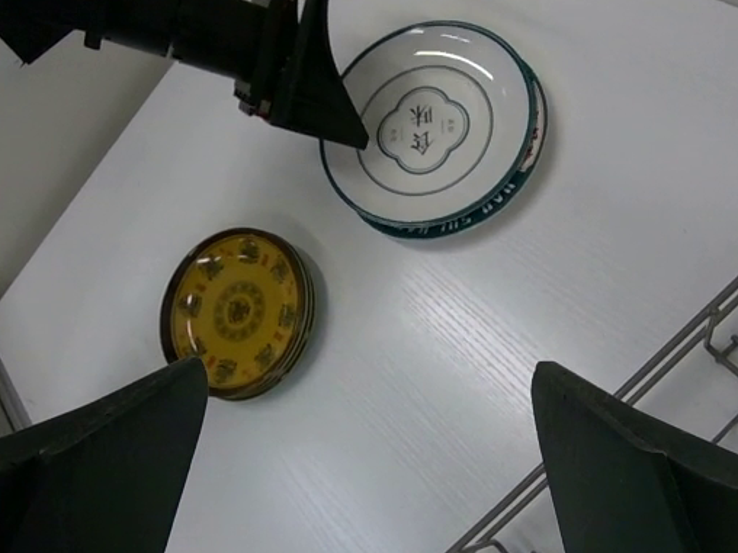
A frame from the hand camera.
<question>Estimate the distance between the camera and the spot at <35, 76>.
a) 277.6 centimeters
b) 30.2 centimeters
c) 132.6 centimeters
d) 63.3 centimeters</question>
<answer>d</answer>
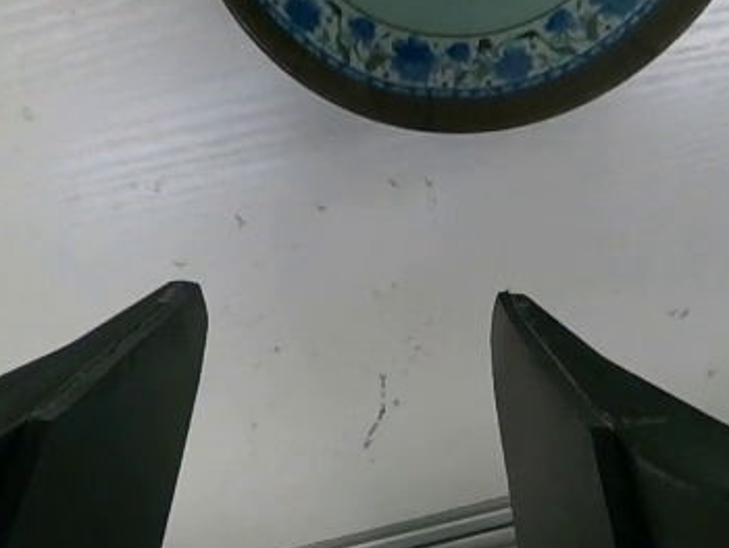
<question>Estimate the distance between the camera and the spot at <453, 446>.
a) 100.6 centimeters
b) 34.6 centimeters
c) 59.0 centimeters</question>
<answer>b</answer>
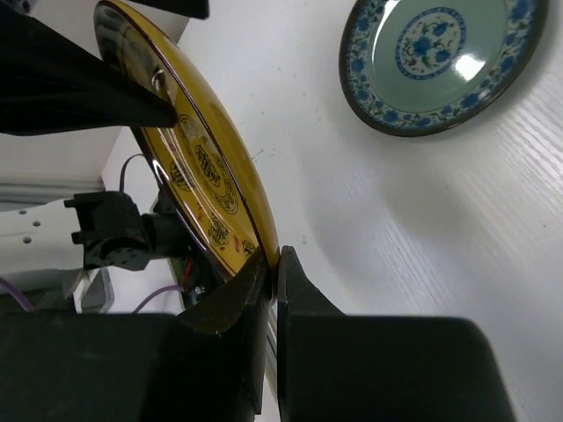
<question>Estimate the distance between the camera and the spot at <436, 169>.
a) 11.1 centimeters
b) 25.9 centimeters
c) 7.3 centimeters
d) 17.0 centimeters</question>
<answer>b</answer>
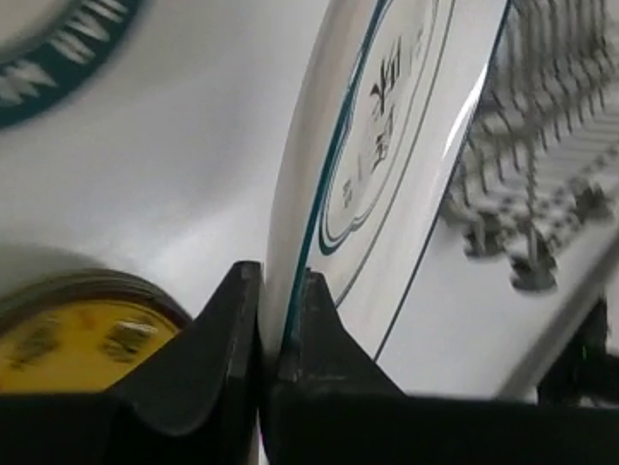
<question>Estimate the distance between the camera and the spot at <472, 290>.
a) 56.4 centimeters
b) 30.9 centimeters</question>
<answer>a</answer>
